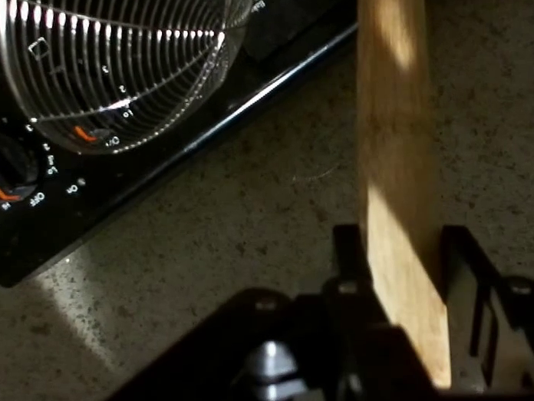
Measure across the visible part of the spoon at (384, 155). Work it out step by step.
True size ≈ 2.4 cm
Edges: (356, 157), (435, 153)
Size in the image = √((435 - 356)² + (157 - 153)²) = 79 px
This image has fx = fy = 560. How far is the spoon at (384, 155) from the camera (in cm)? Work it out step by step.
Distance = focal length · true size / size in the image = 560 · 2.4 / 79 = 17.0 cm
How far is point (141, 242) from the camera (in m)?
0.512
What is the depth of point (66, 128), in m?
0.378
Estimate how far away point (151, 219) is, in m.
0.511
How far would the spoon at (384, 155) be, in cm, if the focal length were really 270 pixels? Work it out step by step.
Distance = focal length · true size / size in the image = 270 · 2.4 / 79 = 8.2 cm
